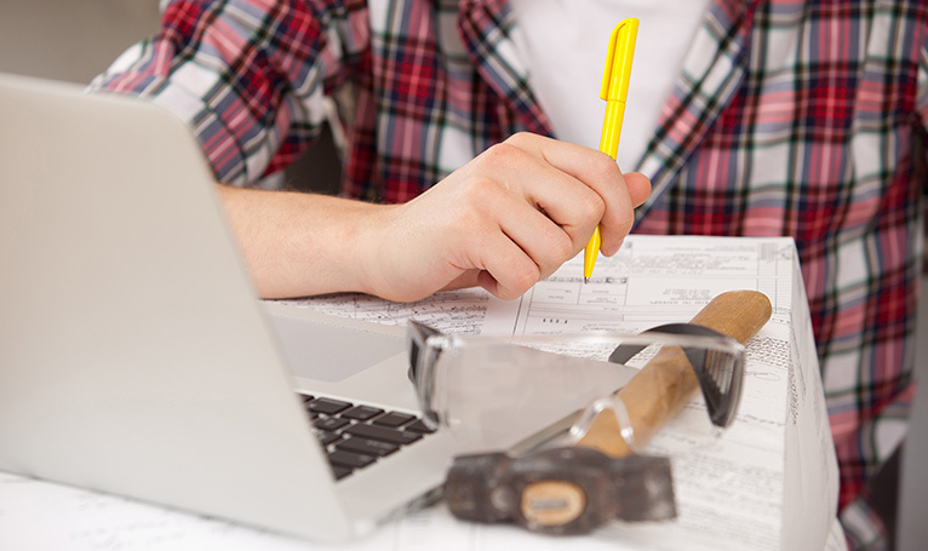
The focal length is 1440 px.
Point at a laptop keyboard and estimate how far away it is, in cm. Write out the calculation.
Position in the image: (360, 432)
Edges: (313, 426), (430, 432)
Size in pixels = sqrt((430 - 313)^2 + (432 - 426)^2) = 117 px
Physical size ≈ 5.2 cm
Distance = focal length * physical size / size in pixels = 1440 * 5.2 / 117 = 64.0 cm
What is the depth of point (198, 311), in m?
0.54
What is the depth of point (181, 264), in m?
0.54
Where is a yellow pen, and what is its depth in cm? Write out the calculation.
Position in the image: (612, 109)
Edges: (585, 281), (629, 17)
Size in pixels = sqrt((629 - 585)^2 + (281 - 17)^2) = 268 px
Physical size ≈ 15.6 cm
Distance = focal length * physical size / size in pixels = 1440 * 15.6 / 268 = 83.8 cm
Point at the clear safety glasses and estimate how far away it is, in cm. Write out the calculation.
Position in the image: (580, 386)
Edges: (411, 379), (740, 386)
Size in pixels = sqrt((740 - 411)^2 + (386 - 379)^2) = 329 px
Physical size ≈ 14.8 cm
Distance = focal length * physical size / size in pixels = 1440 * 14.8 / 329 = 64.8 cm
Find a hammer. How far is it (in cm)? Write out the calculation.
Position in the image: (600, 448)
Edges: (479, 521), (769, 315)
Size in pixels = sqrt((769 - 479)^2 + (521 - 315)^2) = 356 px
Physical size ≈ 14.2 cm
Distance = focal length * physical size / size in pixels = 1440 * 14.2 / 356 = 57.4 cm
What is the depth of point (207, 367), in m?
0.55
